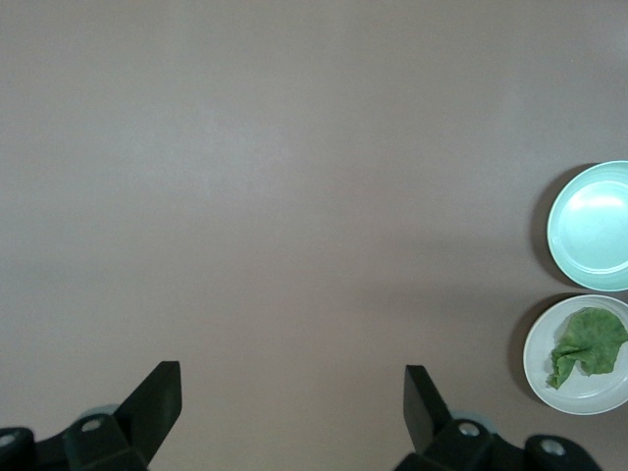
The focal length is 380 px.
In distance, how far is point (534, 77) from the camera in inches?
22.49

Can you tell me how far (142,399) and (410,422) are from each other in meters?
0.09

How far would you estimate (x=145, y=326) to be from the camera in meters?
0.64

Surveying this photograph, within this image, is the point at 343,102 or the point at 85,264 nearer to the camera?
the point at 343,102

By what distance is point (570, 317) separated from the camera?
0.60 m

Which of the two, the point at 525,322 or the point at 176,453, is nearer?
the point at 525,322

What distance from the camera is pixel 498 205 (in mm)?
595

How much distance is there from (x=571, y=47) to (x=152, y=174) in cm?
67.2

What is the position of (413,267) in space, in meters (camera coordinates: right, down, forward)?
(0.155, 0.044, 0.612)

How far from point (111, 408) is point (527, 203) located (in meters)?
0.78

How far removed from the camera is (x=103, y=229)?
0.62m

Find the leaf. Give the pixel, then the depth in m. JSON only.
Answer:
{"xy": [586, 341], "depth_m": 0.602}

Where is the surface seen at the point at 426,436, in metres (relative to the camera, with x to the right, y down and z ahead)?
(0.034, 0.062, 0.118)

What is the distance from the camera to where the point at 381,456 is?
0.65 m

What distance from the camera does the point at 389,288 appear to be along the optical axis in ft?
2.02

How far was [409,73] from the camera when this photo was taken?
577 mm

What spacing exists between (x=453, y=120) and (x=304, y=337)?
41.8cm
